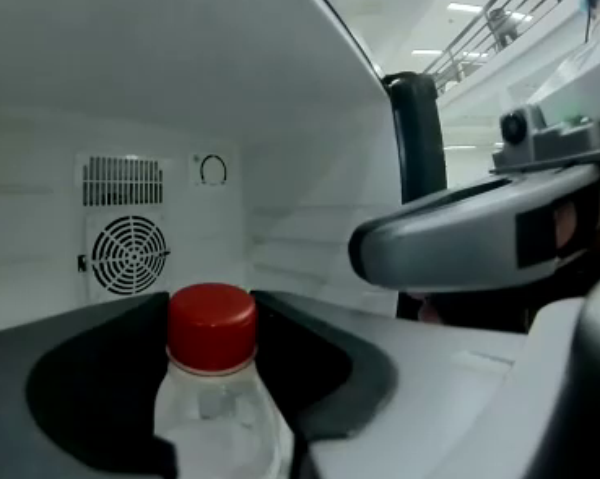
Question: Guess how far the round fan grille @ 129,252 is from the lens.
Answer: It's about 19.7cm away.

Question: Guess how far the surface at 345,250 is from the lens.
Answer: It's about 29.0cm away.

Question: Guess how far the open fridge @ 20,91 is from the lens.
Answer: It's about 7.3cm away.

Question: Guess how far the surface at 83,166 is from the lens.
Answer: It's about 15.2cm away.

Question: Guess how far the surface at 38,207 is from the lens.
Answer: It's about 12.4cm away.

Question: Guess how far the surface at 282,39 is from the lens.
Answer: It's about 11.0cm away.

